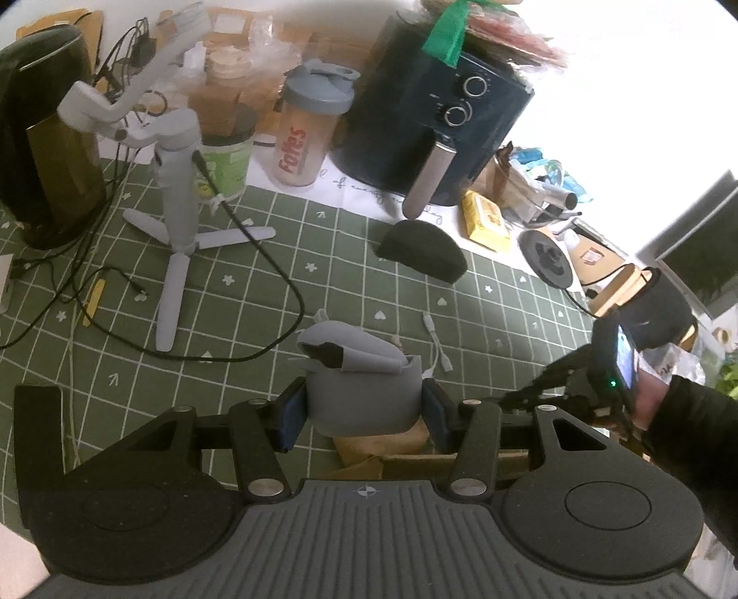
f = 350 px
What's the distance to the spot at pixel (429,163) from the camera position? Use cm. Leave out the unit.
44.1
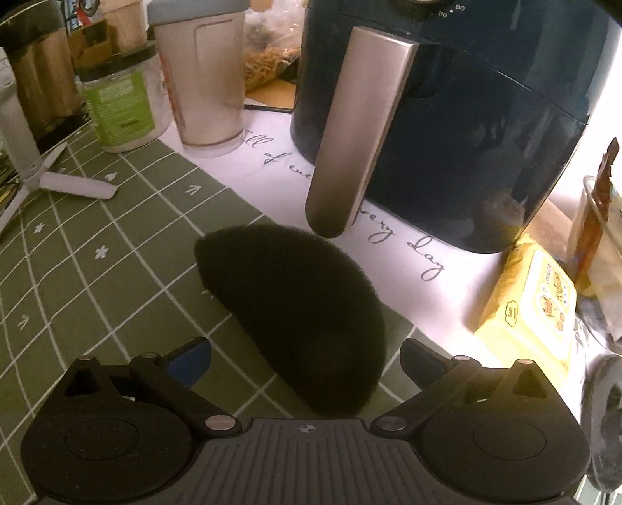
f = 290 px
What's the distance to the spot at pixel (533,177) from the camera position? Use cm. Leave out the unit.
15.1
